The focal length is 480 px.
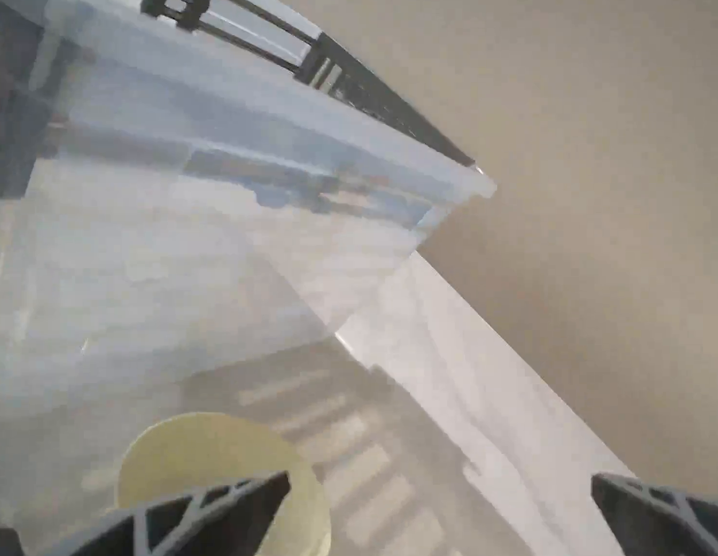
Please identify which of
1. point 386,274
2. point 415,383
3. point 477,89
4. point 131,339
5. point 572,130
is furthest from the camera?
point 477,89

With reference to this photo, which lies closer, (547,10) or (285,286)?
(285,286)

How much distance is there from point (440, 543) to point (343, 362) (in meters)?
0.21

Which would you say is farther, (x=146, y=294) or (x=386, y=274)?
(x=386, y=274)

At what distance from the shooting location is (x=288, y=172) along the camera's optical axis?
0.25 metres

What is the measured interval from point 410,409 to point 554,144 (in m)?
0.74

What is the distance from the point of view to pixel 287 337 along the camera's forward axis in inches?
16.85

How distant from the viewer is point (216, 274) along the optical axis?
282 mm

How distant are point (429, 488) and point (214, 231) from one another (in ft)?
1.00

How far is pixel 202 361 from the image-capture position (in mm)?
359

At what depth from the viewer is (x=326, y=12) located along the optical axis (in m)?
1.25

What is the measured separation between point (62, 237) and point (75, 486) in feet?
0.48

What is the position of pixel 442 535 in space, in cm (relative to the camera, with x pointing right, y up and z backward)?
(6.6, -22.0, -37.1)

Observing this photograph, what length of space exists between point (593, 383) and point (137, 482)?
944 millimetres

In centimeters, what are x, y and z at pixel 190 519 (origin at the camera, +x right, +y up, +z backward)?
(-3.1, -4.2, -8.1)

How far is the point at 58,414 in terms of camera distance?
280 millimetres

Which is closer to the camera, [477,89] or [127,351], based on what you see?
[127,351]

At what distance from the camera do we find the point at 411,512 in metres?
0.38

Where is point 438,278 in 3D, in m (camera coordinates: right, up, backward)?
(0.149, 0.003, -0.914)

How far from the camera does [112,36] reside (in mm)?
135

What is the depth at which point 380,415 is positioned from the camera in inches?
18.18

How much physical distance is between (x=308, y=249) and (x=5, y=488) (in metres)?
0.22

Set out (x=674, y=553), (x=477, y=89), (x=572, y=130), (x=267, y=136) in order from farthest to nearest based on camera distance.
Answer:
(x=477, y=89) > (x=572, y=130) > (x=267, y=136) > (x=674, y=553)
